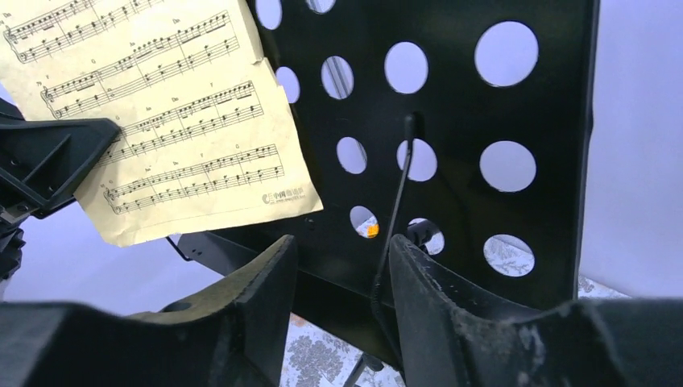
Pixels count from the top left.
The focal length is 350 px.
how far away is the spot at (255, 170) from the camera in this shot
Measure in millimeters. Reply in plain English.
Roughly 243 mm.

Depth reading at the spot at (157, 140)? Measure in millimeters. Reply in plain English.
The depth is 251 mm.

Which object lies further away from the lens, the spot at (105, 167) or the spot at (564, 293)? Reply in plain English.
The spot at (105, 167) is more distant.

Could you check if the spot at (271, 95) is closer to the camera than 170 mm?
no

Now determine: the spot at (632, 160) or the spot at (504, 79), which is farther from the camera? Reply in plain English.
The spot at (632, 160) sits farther back.

